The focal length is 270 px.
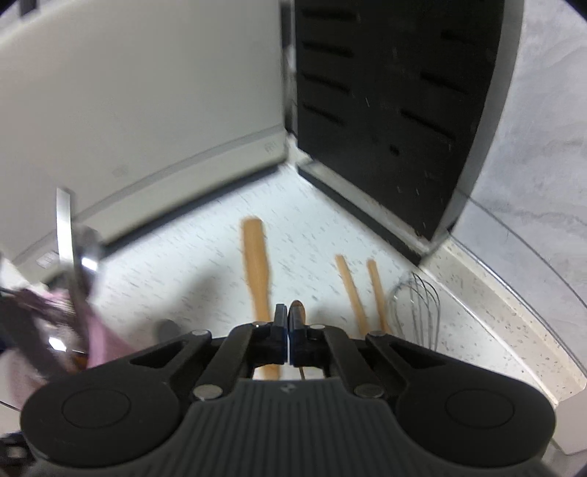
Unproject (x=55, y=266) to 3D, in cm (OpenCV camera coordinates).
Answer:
(-27.2, 2.3, 23.2)

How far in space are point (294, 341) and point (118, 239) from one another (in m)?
0.279

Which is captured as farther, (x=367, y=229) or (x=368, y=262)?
(x=367, y=229)

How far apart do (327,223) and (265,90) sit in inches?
6.63

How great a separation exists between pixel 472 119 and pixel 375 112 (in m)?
0.072

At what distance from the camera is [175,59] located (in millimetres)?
192

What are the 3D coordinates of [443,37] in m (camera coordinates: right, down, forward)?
(0.082, -0.111, 0.096)

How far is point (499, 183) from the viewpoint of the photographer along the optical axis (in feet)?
0.518

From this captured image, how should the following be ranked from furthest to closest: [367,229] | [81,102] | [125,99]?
[367,229] → [125,99] → [81,102]

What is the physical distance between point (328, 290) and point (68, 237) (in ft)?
0.683

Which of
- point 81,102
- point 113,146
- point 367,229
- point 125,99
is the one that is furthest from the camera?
point 367,229

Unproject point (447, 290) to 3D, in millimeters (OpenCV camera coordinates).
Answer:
(154, 42, 234)

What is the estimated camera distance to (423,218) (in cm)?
17.9

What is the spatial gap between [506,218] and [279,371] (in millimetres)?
215

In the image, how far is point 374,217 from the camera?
226mm

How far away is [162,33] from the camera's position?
16.6 centimetres

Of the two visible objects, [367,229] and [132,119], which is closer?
[132,119]

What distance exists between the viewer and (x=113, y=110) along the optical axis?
187 millimetres

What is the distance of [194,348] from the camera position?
0.249ft

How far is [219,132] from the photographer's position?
0.278 metres

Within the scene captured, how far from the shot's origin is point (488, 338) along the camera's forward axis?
0.648ft

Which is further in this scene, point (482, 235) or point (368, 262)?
point (368, 262)

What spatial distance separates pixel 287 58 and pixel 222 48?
0.279 feet
